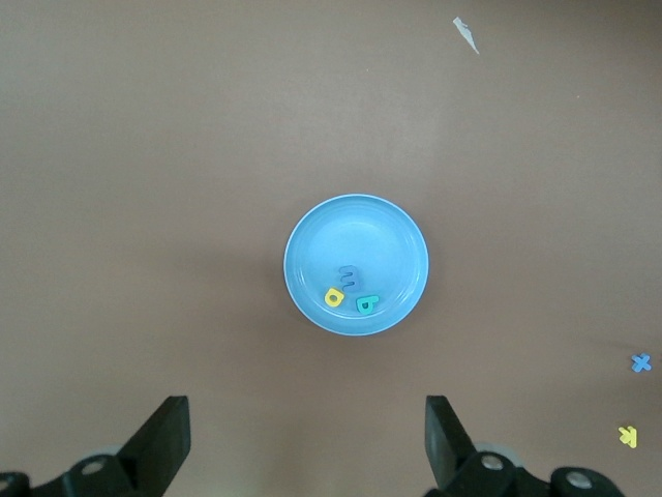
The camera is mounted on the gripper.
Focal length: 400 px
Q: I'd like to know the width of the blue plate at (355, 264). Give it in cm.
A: 19.7 cm.
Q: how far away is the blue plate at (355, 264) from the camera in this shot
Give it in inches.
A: 22.3 in.
